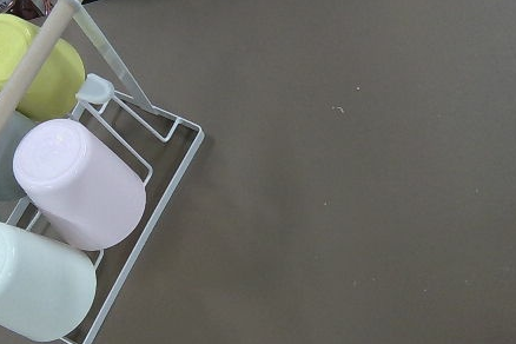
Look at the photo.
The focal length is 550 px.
Q: Confirm or deny: the racked white tumbler at pixel 91,196 is wider than 10 cm. Return a boolean.
A: False
Q: From end to end, how long is the racked white tumbler at pixel 91,196?
A: Best guess, 10.0 cm.
Q: What depth would a depth sensor at the camera report for the racked white tumbler at pixel 91,196?
A: 37.2 cm.
